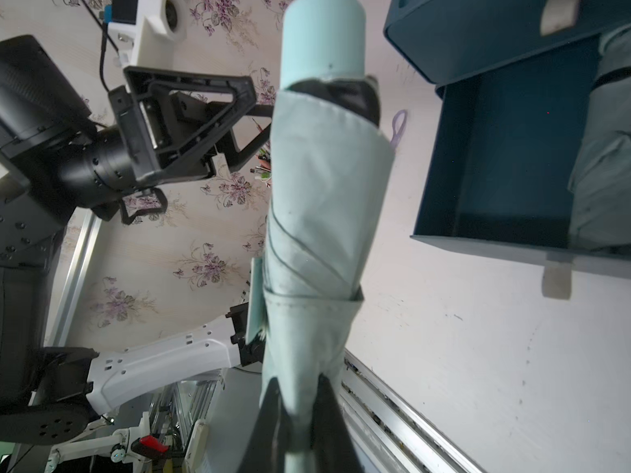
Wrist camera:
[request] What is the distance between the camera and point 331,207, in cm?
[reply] approximately 7.3 centimeters
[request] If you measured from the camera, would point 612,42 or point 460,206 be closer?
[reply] point 612,42
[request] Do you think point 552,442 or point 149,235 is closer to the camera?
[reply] point 552,442
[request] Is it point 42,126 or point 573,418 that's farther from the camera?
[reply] point 573,418
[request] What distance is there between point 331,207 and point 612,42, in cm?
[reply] approximately 25.0 centimeters
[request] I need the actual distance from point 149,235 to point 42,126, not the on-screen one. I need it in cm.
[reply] approximately 45.3 centimeters
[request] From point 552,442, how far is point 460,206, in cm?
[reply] approximately 20.2 centimeters
